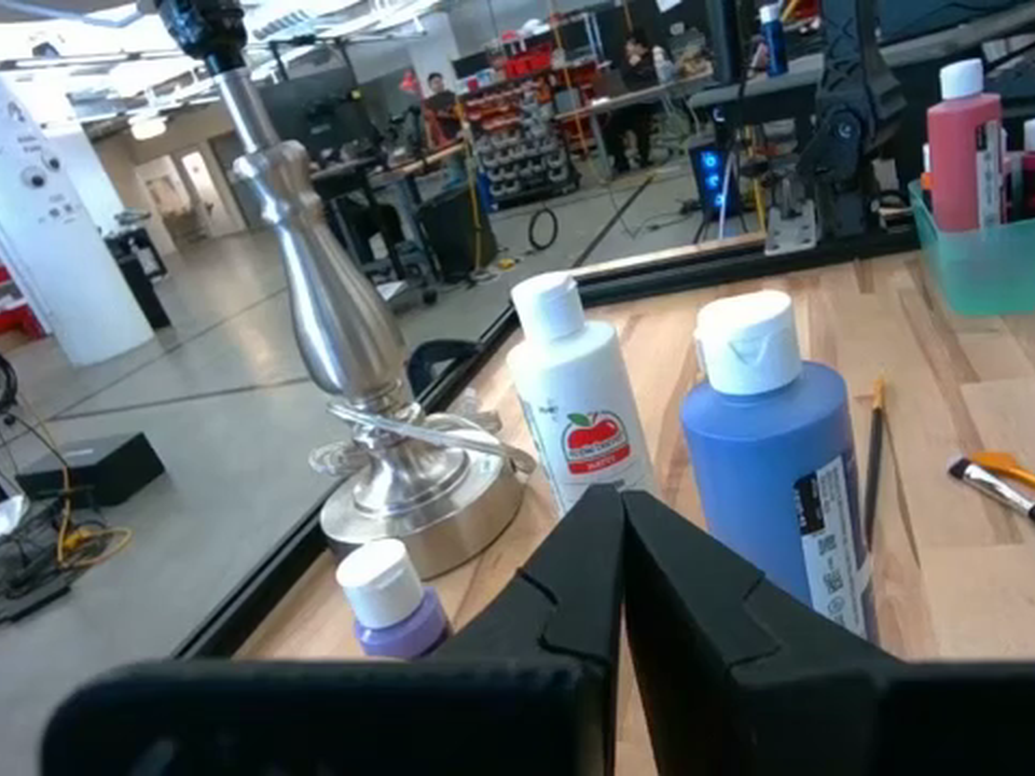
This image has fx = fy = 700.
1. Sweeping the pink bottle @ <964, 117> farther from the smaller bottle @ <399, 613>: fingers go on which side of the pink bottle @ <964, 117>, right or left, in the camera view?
left
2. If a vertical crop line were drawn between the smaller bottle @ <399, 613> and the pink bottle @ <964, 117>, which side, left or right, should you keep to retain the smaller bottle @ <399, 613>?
left
